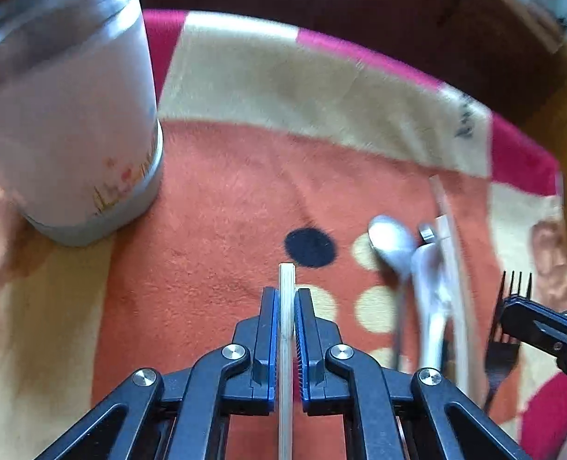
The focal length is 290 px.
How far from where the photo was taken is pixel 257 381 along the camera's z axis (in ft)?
0.240

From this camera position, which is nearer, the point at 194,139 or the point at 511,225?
the point at 194,139

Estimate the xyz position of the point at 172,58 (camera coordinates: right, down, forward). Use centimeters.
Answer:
(-8.5, -13.2, 18.1)

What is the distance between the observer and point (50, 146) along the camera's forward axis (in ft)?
0.264

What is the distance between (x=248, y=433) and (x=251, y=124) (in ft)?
0.662

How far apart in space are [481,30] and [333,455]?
1.109m

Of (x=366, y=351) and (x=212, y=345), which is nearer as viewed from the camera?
(x=212, y=345)

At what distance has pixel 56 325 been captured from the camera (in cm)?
11.6

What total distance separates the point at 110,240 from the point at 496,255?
13.13 inches

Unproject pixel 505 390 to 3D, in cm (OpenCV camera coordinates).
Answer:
(20.1, 14.5, 16.9)

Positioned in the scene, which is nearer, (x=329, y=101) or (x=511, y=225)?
(x=329, y=101)

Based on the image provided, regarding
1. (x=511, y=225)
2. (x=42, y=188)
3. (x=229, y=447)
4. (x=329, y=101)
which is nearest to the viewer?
(x=42, y=188)

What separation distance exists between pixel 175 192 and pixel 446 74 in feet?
3.472

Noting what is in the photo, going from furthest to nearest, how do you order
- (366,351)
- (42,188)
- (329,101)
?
(329,101)
(366,351)
(42,188)

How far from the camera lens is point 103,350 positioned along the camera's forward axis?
0.120m

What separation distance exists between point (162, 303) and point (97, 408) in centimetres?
9.2

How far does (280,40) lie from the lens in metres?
0.197

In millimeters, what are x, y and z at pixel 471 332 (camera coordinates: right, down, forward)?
(151, 82, 184)

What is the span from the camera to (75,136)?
3.36 inches

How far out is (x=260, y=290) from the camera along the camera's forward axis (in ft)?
0.526

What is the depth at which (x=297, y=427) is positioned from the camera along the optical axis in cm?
13.1

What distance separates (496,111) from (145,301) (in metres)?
1.320

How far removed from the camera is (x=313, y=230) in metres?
0.187
